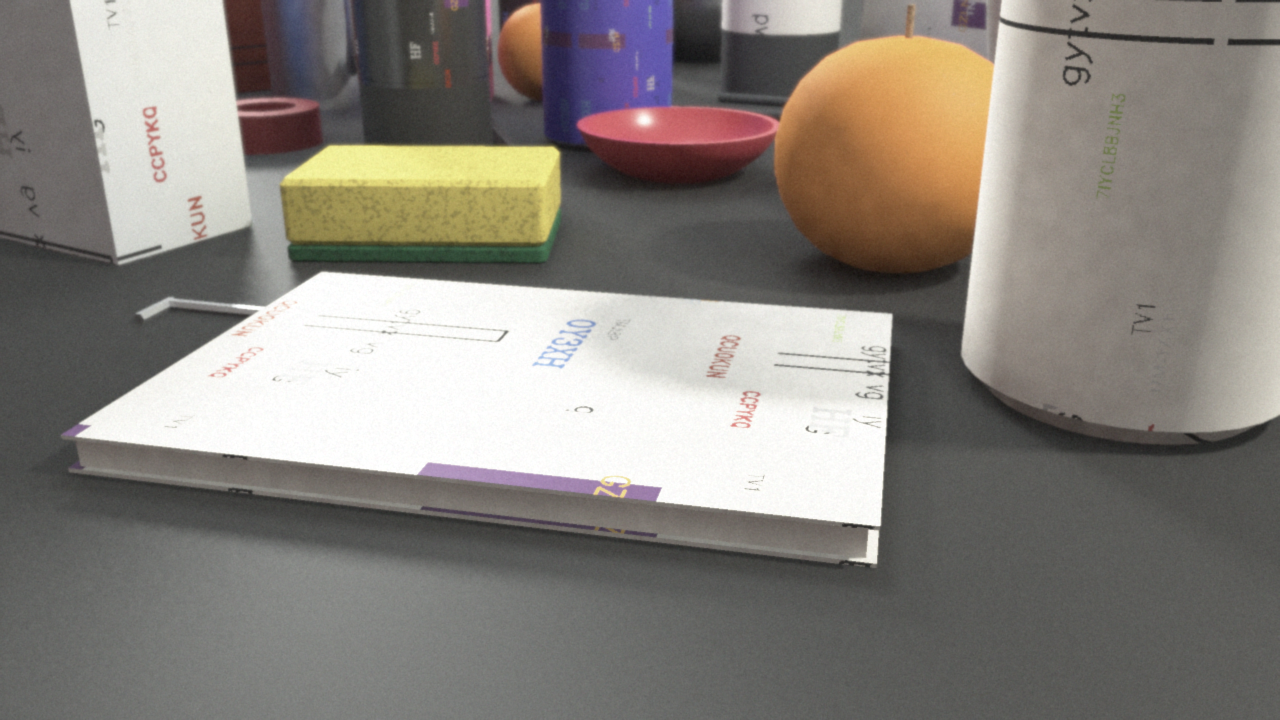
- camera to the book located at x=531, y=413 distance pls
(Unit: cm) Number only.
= 25.3
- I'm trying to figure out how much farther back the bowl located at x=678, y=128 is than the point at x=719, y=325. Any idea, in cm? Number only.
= 24.2
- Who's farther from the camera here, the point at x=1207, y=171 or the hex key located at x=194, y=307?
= hex key located at x=194, y=307
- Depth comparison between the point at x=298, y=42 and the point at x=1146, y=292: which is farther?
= point at x=298, y=42
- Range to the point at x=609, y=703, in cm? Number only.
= 17.5
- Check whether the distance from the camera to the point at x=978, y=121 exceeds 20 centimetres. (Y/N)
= Y
